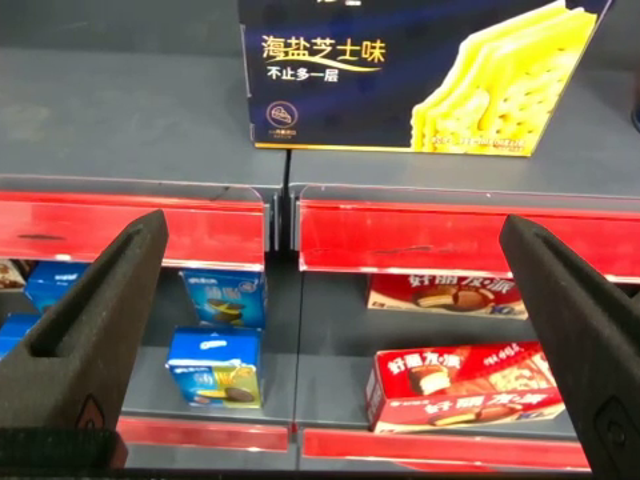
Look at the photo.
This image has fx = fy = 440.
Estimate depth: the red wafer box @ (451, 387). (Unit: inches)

~18.5 inches

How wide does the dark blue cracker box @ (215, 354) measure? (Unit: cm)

~9.9 centimeters

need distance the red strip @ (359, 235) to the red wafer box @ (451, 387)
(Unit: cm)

~31.5 centimeters

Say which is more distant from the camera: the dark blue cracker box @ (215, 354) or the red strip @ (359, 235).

the dark blue cracker box

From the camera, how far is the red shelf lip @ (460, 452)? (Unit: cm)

~53.4 centimeters

